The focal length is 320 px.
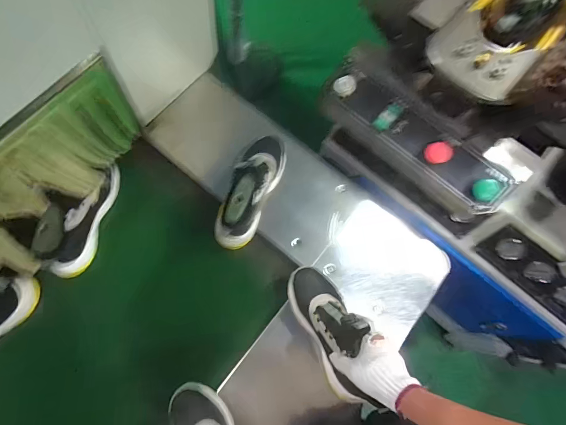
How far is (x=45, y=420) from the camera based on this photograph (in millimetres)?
593

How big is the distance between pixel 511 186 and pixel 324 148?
0.420 metres

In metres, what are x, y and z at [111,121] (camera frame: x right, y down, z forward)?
(-0.365, -0.193, 0.650)

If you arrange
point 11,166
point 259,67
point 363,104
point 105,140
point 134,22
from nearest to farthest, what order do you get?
1. point 11,166
2. point 134,22
3. point 105,140
4. point 363,104
5. point 259,67

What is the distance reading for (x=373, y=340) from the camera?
53.7 centimetres

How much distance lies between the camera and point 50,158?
57.9 cm

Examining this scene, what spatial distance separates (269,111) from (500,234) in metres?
1.217

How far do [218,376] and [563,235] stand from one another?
78.9cm

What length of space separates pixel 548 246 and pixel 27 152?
41.93 inches

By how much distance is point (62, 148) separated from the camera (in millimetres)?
591

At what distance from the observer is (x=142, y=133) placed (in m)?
0.734

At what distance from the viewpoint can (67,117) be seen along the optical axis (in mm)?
558

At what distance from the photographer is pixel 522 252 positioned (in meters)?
0.804

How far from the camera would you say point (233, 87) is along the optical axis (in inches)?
61.00

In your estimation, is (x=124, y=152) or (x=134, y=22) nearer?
(x=134, y=22)

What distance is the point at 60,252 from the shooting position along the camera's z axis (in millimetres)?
586

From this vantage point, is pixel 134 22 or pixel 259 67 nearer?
pixel 134 22

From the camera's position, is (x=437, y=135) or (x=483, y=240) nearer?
(x=437, y=135)

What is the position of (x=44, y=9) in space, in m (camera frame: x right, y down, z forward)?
(-0.392, -0.333, 0.489)

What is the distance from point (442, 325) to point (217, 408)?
3.445ft

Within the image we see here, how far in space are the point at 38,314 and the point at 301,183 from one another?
2.078 ft

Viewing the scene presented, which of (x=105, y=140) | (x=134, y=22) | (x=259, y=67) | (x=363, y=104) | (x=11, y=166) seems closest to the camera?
(x=11, y=166)

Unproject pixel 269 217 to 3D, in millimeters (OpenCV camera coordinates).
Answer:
(-34, 12, 731)
